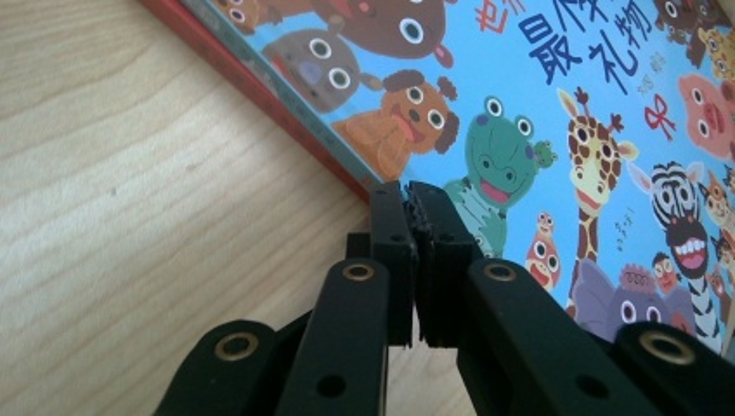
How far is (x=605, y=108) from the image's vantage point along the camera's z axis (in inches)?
7.14

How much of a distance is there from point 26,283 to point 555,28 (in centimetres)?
21.4

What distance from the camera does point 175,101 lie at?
0.10 m

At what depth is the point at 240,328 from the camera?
6.2cm

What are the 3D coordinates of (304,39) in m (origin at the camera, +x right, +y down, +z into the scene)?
(-0.017, -0.046, 0.102)

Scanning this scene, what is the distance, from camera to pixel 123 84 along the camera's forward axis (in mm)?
100

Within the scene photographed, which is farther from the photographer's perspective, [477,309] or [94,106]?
[94,106]

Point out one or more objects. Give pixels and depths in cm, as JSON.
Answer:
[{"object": "red book", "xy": [262, 89], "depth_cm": 10.9}]

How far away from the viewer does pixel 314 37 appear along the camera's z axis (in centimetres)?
10.4

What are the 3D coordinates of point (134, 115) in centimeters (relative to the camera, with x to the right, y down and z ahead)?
(-6.2, -2.4, 9.9)

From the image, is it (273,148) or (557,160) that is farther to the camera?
(557,160)

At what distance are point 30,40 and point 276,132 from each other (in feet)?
0.21

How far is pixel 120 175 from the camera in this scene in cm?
9.5

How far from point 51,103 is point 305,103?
0.06m

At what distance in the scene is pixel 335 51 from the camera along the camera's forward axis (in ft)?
0.35

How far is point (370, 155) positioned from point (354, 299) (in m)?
0.05

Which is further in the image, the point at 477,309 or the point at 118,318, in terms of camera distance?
the point at 118,318

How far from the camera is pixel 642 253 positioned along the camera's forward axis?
172 millimetres
